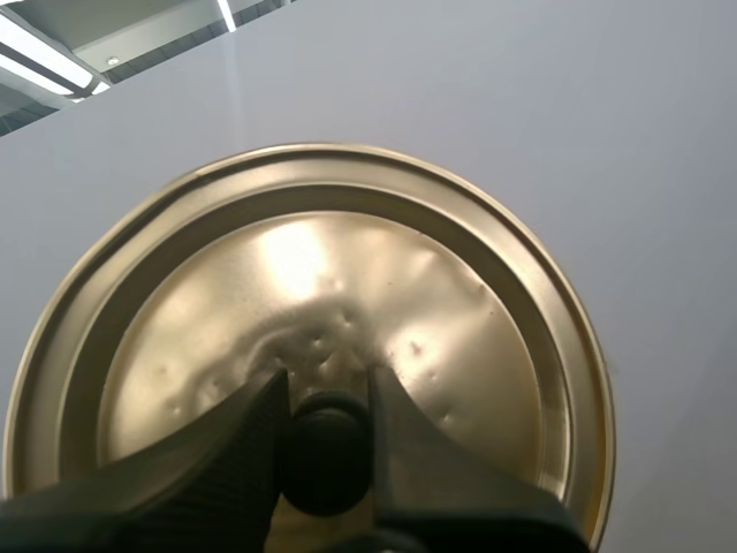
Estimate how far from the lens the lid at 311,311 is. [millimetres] 138
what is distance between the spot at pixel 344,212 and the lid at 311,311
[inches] 1.3
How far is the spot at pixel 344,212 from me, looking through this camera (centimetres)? 14.3
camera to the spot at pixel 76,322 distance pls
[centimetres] 12.8
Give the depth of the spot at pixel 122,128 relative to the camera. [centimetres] 36.2
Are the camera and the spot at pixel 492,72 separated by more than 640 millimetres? No.
